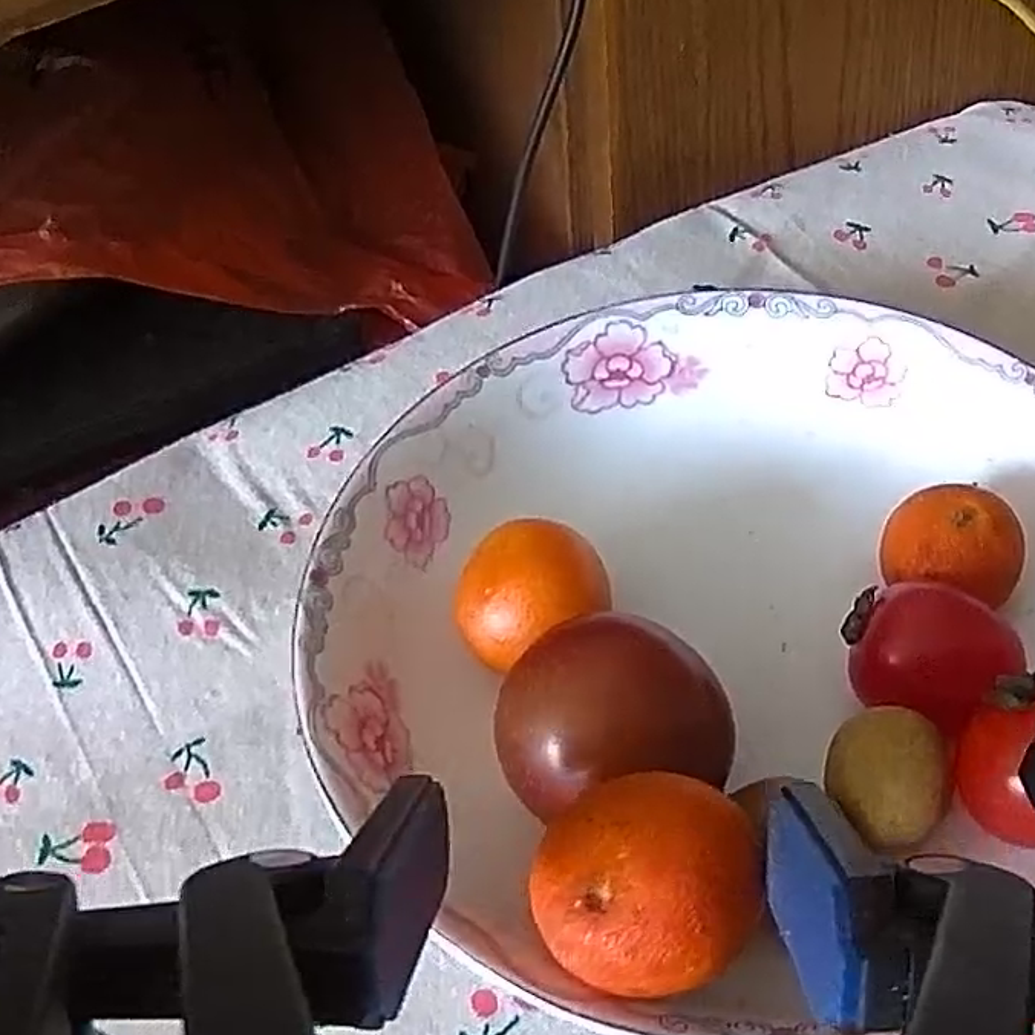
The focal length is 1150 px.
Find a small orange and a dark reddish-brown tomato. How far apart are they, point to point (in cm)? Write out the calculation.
Small orange: pixel (533, 591), depth ≈ 21.9 cm
Dark reddish-brown tomato: pixel (614, 717), depth ≈ 18.5 cm
Gap in the image plane ≈ 2.4 cm
Depth gap = 21.9 − 18.5 = 3.4 cm
Distance = √(gap in the image plane² + depth gap²) = √(2.4² + 3.4²) = 4.2 cm
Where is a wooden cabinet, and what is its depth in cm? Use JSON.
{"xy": [852, 51], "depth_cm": 35.1}
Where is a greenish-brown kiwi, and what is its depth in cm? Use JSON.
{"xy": [885, 778], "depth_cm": 19.3}
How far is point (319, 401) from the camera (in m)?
0.291
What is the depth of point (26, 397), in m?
0.349
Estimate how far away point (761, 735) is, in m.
0.224
